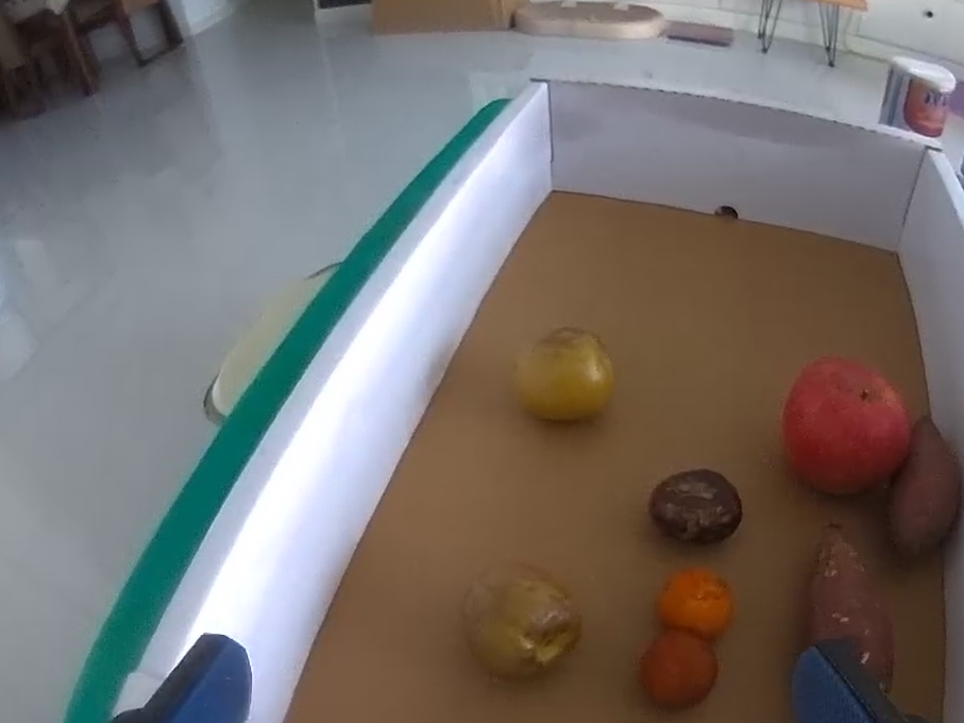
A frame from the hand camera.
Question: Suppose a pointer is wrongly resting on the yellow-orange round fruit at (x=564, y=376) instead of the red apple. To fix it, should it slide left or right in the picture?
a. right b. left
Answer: a

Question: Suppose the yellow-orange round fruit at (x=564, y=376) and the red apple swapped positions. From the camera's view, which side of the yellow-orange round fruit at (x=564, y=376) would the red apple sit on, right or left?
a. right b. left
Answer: b

